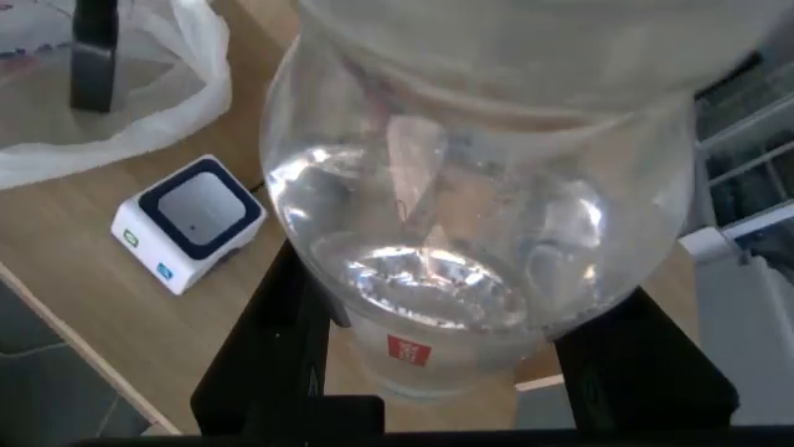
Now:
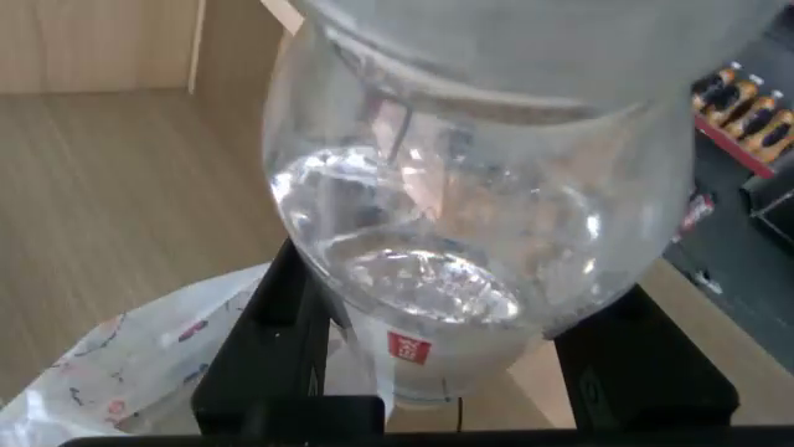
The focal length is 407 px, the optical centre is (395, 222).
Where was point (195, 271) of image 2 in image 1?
out of view
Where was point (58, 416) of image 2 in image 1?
out of view
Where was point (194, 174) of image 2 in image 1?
out of view
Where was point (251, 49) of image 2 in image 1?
out of view
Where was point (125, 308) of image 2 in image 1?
out of view
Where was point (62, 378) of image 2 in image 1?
out of view
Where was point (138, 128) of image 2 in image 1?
out of view
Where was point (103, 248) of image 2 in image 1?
out of view
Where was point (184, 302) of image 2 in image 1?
out of view
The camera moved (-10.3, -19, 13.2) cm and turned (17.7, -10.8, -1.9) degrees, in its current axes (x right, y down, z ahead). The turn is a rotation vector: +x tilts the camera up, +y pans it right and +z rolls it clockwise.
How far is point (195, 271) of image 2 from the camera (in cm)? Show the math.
Same point in image 1: out of view, so can't triangulate
Depth ~ 47.1 cm
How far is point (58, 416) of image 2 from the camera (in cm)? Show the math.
Same point in image 1: out of view, so can't triangulate
Depth ~ 25.8 cm
